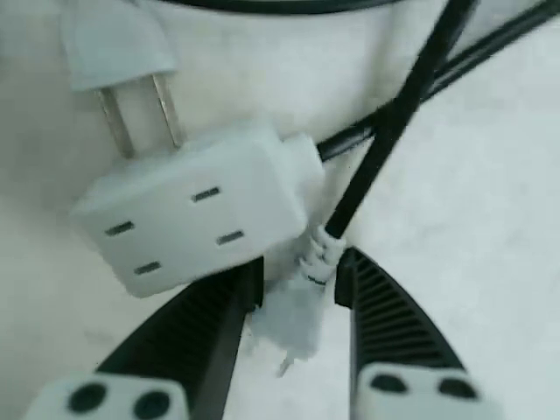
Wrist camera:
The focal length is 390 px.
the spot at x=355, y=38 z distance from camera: 8.5 cm
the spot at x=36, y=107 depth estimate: 9.3 cm
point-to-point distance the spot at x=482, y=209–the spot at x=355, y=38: 5.8 cm
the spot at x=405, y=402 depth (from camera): 6.9 cm
